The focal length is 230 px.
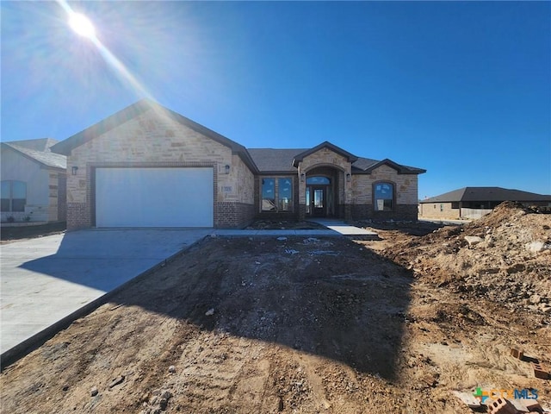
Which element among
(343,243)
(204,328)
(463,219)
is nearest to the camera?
(204,328)

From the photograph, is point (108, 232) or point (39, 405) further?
point (108, 232)

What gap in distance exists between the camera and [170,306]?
3396 mm

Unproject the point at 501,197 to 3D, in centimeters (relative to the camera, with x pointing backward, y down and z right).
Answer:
(-3228, -138, 3142)

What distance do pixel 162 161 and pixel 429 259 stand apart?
10.5 metres

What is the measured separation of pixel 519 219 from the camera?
5.35 m

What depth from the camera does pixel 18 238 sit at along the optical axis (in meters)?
9.74

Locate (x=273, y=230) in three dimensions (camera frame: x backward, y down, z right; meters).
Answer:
(-10.03, 1.02, -0.09)

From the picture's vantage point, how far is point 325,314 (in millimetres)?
3098

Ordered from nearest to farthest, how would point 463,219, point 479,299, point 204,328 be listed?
point 204,328
point 479,299
point 463,219

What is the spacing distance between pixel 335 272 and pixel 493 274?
2.56 m

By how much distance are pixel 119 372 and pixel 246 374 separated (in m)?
1.18

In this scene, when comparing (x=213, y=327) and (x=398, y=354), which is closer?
(x=398, y=354)

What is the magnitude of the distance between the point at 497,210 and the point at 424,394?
23.8 ft

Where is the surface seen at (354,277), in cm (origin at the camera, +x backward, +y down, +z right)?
(-441, 133, 150)

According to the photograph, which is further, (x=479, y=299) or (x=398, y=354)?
(x=479, y=299)

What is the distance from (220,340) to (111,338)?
1241mm

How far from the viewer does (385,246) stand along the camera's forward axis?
727 cm

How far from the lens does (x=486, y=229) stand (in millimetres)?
5652

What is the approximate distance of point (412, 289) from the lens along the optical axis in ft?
12.9

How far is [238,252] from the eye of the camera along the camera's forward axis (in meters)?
6.34

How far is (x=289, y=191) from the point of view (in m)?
16.5

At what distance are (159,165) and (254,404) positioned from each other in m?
10.6
